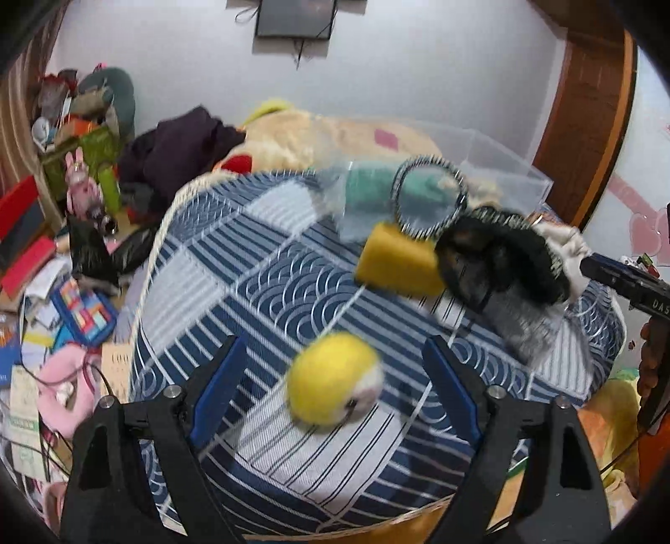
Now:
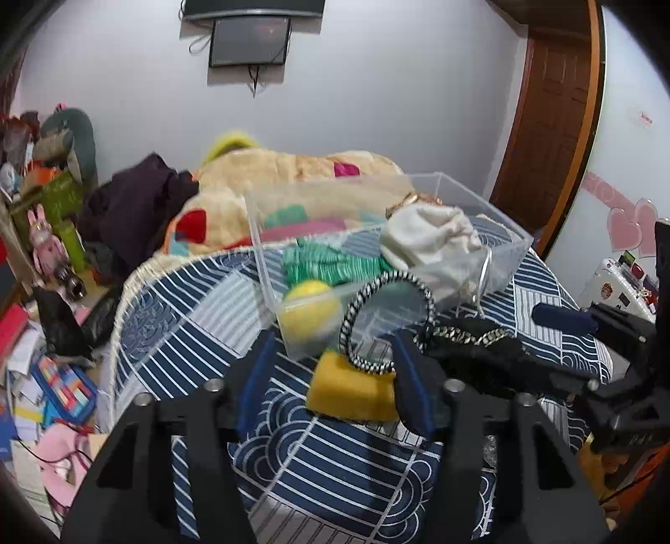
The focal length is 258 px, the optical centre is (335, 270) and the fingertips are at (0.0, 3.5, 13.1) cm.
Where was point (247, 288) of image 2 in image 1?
[303, 191]
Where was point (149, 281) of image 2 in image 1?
[202, 189]
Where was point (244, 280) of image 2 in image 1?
[300, 185]
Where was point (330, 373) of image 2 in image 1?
[381, 237]
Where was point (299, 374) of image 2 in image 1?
[348, 254]
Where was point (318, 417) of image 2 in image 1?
[366, 286]
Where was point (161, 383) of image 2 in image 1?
[210, 256]
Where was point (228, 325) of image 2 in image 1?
[283, 214]
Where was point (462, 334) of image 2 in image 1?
[492, 215]
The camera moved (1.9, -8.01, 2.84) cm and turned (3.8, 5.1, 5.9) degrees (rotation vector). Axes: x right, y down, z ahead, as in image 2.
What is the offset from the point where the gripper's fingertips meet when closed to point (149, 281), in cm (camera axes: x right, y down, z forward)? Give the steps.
In image 1: (202, 189)
Lens distortion: too large to triangulate
Depth by eye ≈ 24.5 cm
Right of the camera ≈ -21.9 cm
Down from the camera ≈ 1.3 cm
Offset = (right, down, depth) - fingertips = (-21.9, 1.3, 24.5) - (0.0, 3.5, 13.1) = (-21.9, -2.2, 11.4) cm
Is that point where the fingertips would close? no
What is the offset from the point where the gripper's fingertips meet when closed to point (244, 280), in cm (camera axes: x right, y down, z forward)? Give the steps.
In image 1: (300, 185)
Lens distortion: small
Without the rotation = (300, 185) rotated by (-3.8, -5.1, -5.9) degrees = (269, 207)
Disparity in y = 207 - 280 = -73 px
Pixels from centre = 207 - 270 = -63 px
Depth = (focal length * move down - pixels from centre * move ahead) / disparity = (258 * (-8.01) - (-63) * 2.84) / (-73) = (-2066.58 - (-178.92)) / (-73) = -1887.66 / (-73) = 25.9 cm
Right of the camera ≈ -9.5 cm
Down from the camera ≈ 1.0 cm
Offset = (right, down, depth) - fingertips = (-9.5, 1.0, 25.9) - (0.0, 3.5, 13.1) = (-9.5, -2.5, 12.8) cm
Is that point where the fingertips would close? no
